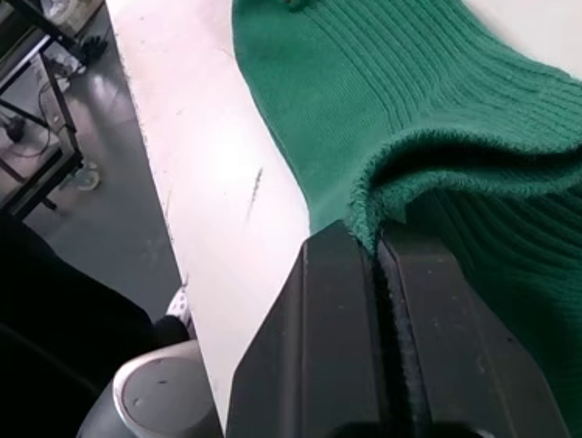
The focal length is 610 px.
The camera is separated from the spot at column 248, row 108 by ten inches.
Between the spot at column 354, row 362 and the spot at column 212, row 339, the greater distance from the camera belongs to the spot at column 212, row 339.
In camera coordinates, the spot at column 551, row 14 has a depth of seven inches.
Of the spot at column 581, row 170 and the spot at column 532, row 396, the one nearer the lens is the spot at column 532, row 396.
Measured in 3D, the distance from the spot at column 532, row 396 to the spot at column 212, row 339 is six inches.
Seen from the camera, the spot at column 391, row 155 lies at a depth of four inches.
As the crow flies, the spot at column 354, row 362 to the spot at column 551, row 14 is six inches.
